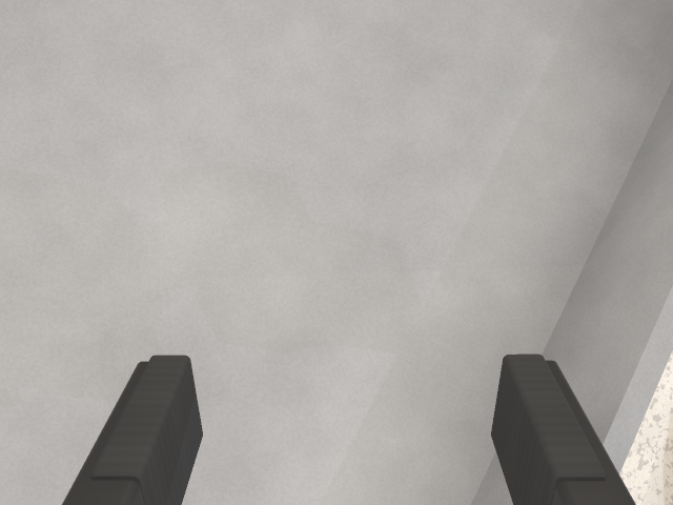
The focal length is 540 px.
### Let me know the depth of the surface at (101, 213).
Around 15.0cm

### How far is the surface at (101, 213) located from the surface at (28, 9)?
Around 6.1cm

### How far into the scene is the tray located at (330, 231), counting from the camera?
Around 16.0cm

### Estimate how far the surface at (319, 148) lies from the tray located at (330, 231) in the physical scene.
Around 2.5cm

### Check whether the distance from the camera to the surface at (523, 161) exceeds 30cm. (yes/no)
No

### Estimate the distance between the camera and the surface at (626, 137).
Around 18.0cm

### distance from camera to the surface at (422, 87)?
Around 16.9cm

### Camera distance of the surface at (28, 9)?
Around 15.2cm

